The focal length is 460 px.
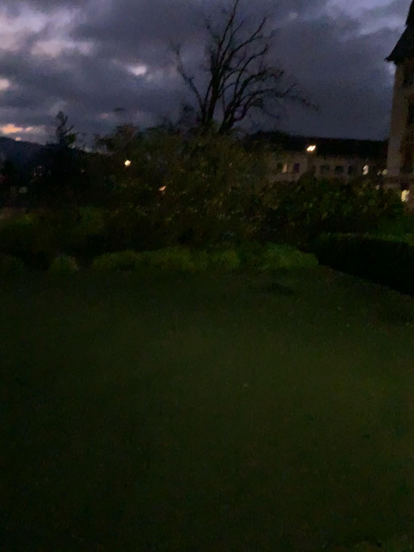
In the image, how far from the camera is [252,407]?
3156mm

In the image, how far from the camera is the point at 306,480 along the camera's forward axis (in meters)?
2.38

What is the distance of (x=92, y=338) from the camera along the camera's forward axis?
4.33 metres

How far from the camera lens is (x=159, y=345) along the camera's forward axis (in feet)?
14.0

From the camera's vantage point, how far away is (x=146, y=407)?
10.2ft

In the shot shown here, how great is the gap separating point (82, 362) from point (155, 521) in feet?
6.25

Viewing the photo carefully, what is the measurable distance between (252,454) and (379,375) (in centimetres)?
167

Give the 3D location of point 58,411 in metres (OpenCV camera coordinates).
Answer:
(-0.97, 0.93, 3.01)

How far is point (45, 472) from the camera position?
7.87 ft

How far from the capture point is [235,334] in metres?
4.70

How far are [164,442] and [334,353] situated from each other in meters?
2.14

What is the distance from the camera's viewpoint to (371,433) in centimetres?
286

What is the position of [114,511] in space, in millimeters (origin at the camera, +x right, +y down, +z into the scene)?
(-429, 1125, 2145)

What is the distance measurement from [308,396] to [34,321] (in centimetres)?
286

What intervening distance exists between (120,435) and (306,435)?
1.12 m

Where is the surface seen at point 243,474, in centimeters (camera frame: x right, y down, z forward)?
(20, 108, 242)

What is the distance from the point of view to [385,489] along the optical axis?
2.35 m
